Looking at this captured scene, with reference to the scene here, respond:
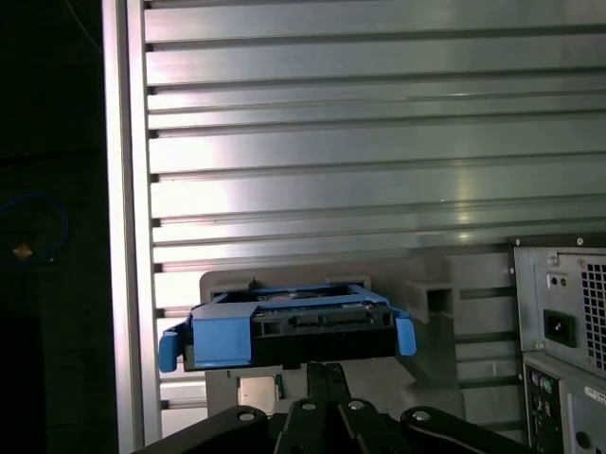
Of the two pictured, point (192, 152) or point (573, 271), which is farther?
point (192, 152)

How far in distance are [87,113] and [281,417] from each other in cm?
128.0

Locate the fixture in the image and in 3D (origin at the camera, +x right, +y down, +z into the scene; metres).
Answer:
(227,278), at (-0.064, 0.040, 0.320)

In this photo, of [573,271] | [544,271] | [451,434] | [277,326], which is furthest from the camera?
[544,271]

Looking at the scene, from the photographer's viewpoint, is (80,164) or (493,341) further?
(80,164)

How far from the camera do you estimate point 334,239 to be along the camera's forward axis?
33.2cm

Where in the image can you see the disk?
[293, 332]

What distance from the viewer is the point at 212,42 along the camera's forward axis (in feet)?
1.104

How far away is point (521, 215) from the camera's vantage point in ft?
1.107

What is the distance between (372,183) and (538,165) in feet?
0.507

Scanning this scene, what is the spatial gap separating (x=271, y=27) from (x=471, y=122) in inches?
7.89

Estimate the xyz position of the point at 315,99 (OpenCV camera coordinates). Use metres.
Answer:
(0.011, -0.118, 0.336)

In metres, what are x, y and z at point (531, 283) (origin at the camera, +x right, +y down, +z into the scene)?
(0.198, 0.045, 0.321)

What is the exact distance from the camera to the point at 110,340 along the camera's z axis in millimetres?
1101

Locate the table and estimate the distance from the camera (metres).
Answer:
[378,141], 0.336 metres

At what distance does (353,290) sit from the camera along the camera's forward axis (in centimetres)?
26.5

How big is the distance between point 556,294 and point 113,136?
396mm

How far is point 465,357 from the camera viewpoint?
0.331 meters

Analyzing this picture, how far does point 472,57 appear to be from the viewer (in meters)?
0.340

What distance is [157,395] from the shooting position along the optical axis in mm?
324
